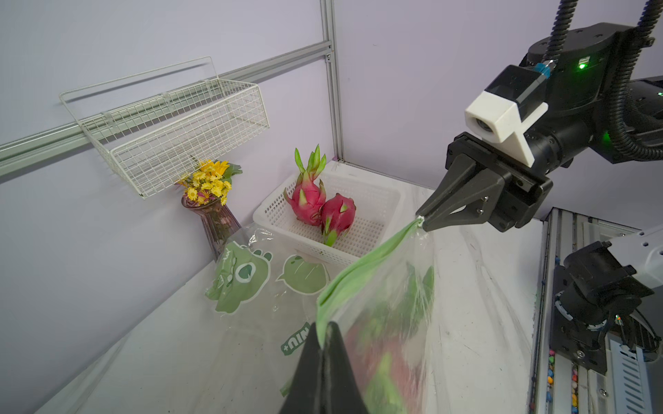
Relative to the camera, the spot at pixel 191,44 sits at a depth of 479 millimetres.
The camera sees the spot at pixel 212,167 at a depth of 493 millimetres.
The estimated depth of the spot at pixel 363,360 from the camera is 107 millimetres.
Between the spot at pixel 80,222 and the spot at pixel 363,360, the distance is 575 millimetres.
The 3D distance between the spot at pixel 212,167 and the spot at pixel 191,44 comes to 239 millimetres.
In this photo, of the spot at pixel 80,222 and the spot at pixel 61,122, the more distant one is the spot at pixel 80,222.
